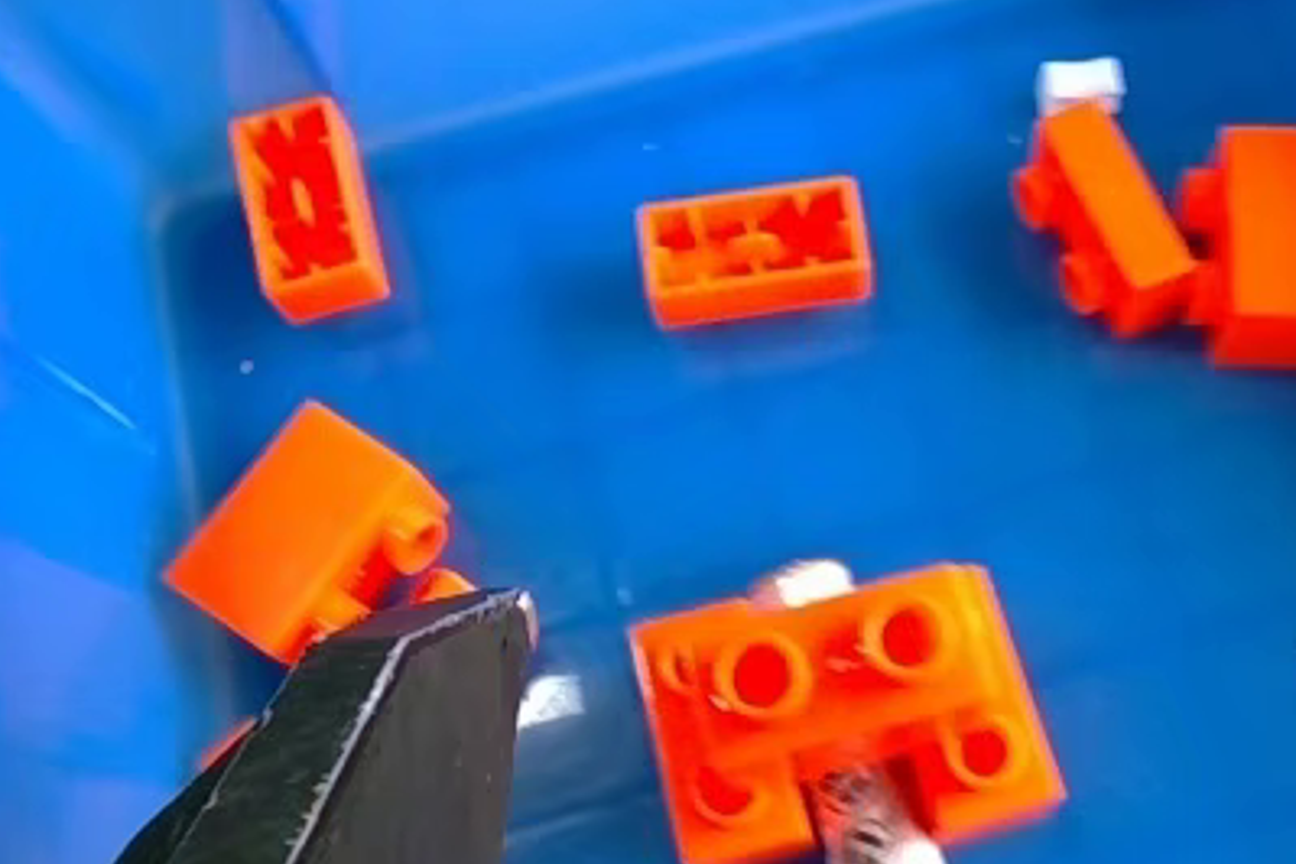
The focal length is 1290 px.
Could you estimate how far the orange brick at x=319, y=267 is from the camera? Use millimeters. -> 196mm
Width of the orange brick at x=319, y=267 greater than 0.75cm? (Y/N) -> Y
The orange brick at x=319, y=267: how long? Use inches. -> 1.3in
